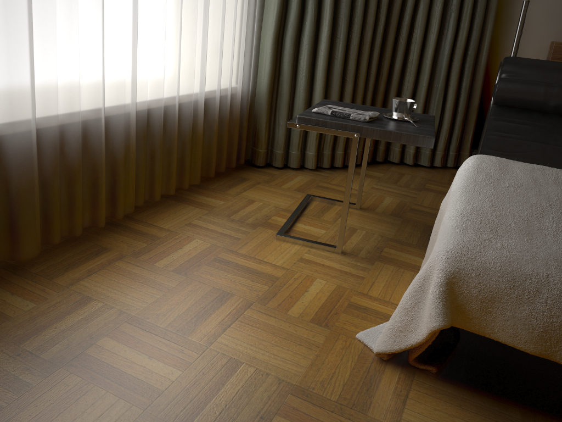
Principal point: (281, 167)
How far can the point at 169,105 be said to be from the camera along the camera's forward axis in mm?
2121

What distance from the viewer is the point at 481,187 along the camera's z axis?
4.56 feet

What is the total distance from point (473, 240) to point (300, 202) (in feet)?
4.14

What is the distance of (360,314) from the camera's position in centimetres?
154

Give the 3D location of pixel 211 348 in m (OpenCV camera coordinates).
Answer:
(-0.19, 0.49, 1.31)

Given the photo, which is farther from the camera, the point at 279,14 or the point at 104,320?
the point at 279,14

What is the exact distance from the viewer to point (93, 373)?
1180 mm

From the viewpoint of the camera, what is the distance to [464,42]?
305 centimetres

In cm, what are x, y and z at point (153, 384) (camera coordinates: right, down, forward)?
(-31, 52, 117)

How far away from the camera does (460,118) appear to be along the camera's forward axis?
3197 mm

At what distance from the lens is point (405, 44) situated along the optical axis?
2996 mm

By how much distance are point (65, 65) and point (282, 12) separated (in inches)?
56.0

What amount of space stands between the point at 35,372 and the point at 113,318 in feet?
0.84

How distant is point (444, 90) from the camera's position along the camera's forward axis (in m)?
3.18

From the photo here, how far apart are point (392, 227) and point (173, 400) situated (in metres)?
1.38

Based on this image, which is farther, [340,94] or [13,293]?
[340,94]

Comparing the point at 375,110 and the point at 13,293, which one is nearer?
the point at 13,293

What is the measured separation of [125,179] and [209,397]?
1030 millimetres

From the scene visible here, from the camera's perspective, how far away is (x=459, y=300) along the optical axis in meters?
1.19

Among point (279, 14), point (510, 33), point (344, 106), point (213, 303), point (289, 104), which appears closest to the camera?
point (213, 303)

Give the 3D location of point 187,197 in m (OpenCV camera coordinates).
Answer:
(-0.45, 0.15, 2.34)

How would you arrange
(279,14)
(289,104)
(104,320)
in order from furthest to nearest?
(289,104) → (279,14) → (104,320)

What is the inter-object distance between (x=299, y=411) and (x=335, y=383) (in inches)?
5.5
